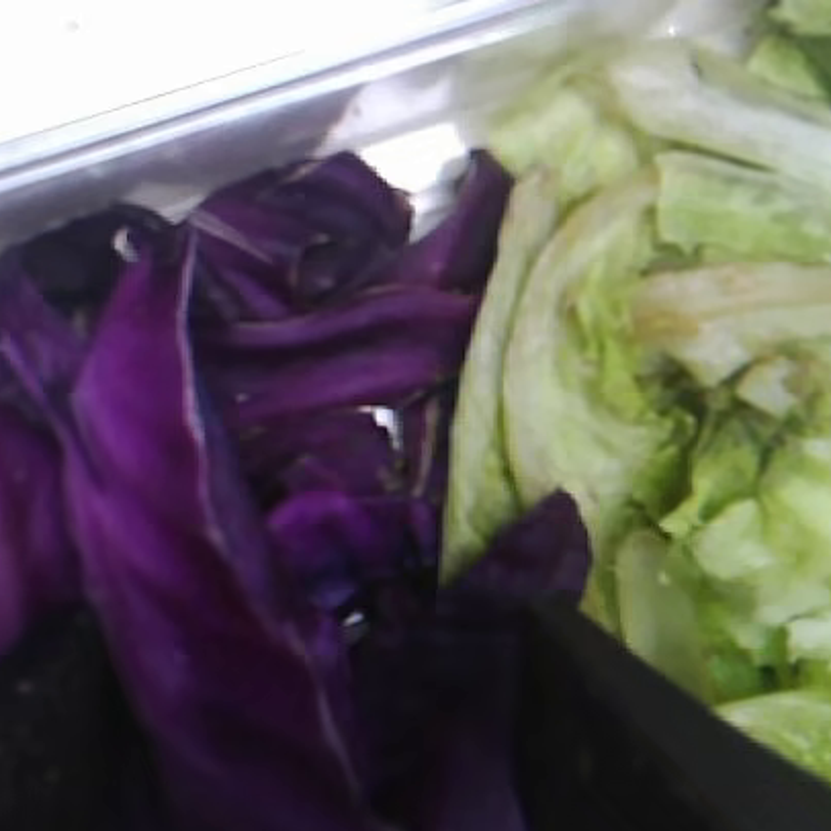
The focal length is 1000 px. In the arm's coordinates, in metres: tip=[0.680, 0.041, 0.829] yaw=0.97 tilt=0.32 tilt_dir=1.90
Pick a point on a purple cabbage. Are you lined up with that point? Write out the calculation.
Purple cabbage: pixel (205, 553)
Spot straight below the gripper: (315, 675)
Offset right in the image ≈ -0.013 m
Offset up in the image ≈ 0.017 m
Image right, in the arm's axes = (cos(yaw), sin(yaw)) = (cos(0.97), sin(0.97)) = (0.565, 0.825)
Image up, in the arm's axes = (-sin(yaw), cos(yaw)) = (-0.825, 0.565)
Move = offset right * image right + offset up * image up = -0.013 * (0.565, 0.825) + 0.017 * (-0.825, 0.565) = (-0.021, -0.001) m
New position = tip + move = (0.680, 0.041) + (-0.021, -0.001) = (0.659, 0.040) m
Length of the move = sqrt((-0.021)^2 + (-0.001)^2) = 0.021 m
Lined up (within 0.02 m)? 0.021 >= 0.02, so no
